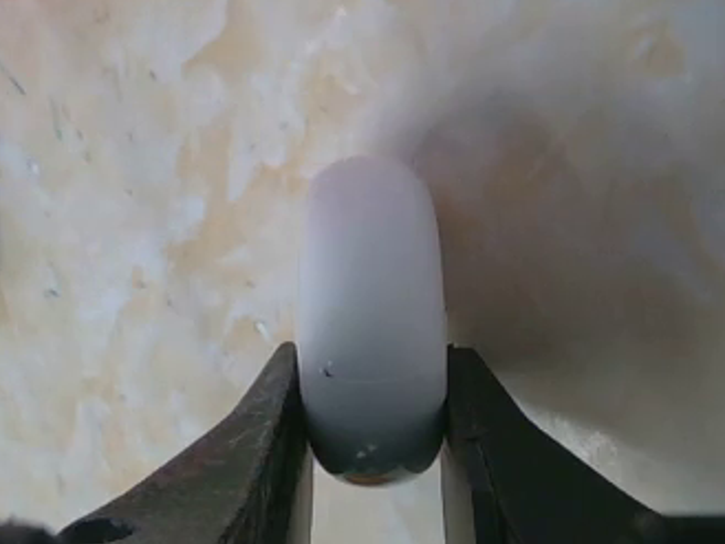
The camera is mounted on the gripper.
### how much deeper in the frame is the spot at pixel (230, 117) than the spot at pixel (538, 170)
Measure in mm. Digits only.
41

### The spot at pixel (228, 109) and the spot at pixel (208, 439): which is further from the camera?
spot at pixel (228, 109)

### how far past the spot at pixel (355, 201) is the spot at pixel (25, 201), depth-wise
Measure in mm. Digits only.
114

### Tell me the distance from the viewpoint to the spot at pixel (604, 27). Measure in mm. Digits only.
118

